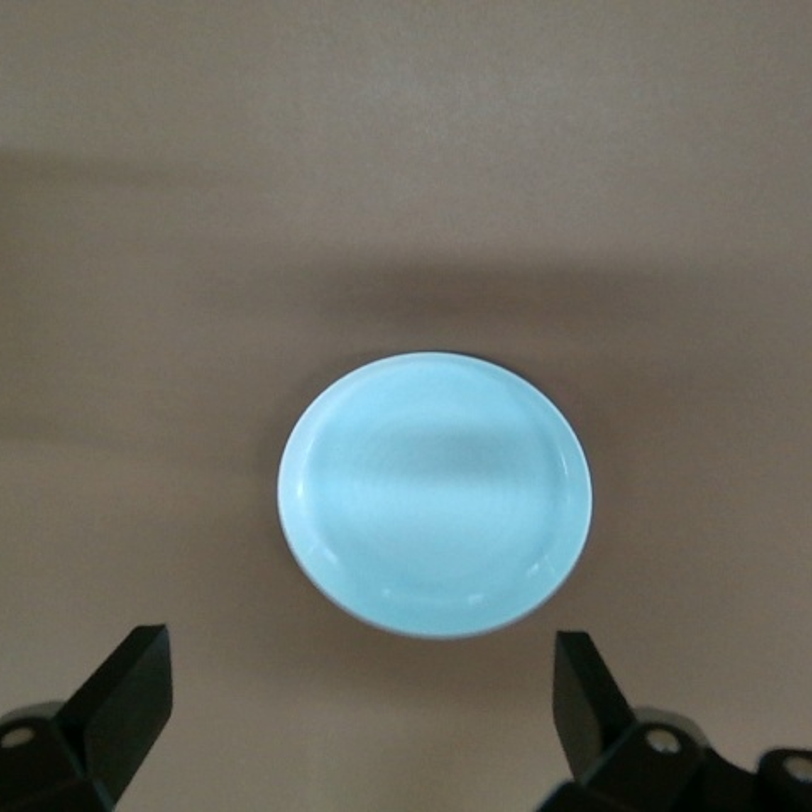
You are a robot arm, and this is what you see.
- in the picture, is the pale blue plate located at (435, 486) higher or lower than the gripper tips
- Higher.
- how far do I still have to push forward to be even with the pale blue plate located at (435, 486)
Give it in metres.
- 0.23 m.
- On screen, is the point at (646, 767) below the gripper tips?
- Yes.
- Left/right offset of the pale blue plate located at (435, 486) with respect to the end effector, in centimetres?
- 3 cm to the right.
